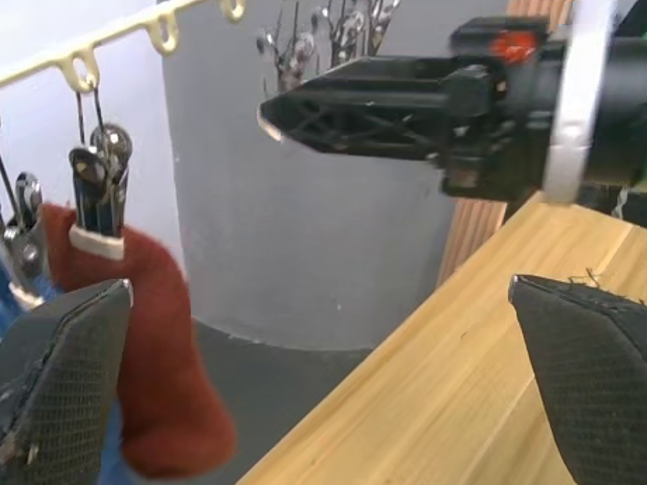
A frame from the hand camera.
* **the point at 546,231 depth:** 517 millimetres.
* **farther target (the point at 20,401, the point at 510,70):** The point at 510,70.
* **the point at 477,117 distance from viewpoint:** 176 millimetres.
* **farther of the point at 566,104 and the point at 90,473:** The point at 566,104.
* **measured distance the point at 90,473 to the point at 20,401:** 23 millimetres.
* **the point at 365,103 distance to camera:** 185 millimetres.
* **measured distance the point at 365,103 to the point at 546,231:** 383 millimetres.
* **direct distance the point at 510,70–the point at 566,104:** 20 millimetres.
